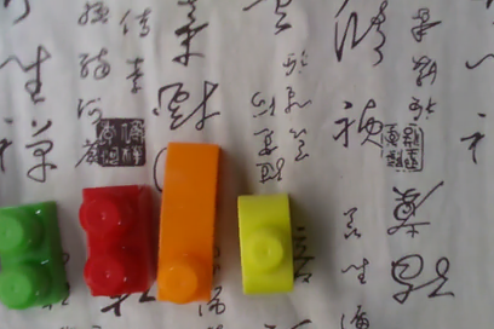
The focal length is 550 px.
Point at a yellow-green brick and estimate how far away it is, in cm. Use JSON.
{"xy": [264, 208], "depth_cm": 32.1}
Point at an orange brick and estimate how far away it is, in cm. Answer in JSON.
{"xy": [187, 235], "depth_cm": 31.3}
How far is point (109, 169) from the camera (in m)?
0.346
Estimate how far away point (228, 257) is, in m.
0.353
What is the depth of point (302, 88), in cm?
34.9
